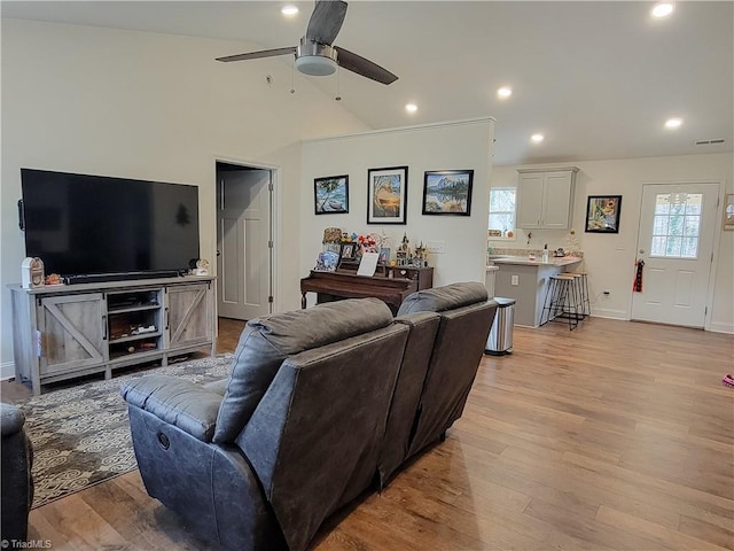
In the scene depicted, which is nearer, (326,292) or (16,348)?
(16,348)

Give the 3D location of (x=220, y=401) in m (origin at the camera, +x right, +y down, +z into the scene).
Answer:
(-0.57, 0.49, 1.68)

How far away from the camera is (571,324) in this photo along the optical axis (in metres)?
6.25

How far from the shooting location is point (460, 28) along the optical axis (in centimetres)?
397

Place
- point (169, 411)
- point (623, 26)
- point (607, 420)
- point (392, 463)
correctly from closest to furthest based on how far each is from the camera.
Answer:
point (169, 411)
point (392, 463)
point (607, 420)
point (623, 26)

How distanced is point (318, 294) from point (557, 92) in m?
3.67

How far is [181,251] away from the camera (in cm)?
420

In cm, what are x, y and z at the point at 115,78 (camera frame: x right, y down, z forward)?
(-224, -175, 388)

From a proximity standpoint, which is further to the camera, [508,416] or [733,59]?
[733,59]

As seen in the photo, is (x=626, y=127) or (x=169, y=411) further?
(x=626, y=127)

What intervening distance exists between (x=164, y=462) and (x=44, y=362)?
2.12 m

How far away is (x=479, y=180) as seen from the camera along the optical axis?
445 cm

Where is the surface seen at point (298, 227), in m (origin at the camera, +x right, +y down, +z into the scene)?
(-0.92, -0.64, 5.86)

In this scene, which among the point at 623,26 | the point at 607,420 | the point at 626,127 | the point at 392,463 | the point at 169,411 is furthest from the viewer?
the point at 626,127

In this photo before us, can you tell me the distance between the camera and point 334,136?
554 centimetres

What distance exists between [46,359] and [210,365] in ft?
4.10

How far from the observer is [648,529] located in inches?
75.2

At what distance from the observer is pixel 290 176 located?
5680 mm

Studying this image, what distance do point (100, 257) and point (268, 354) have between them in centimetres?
296

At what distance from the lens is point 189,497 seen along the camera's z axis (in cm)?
167

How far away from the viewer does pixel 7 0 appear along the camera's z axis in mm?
3080

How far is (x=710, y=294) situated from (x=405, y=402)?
19.9 ft

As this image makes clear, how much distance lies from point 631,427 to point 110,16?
501cm
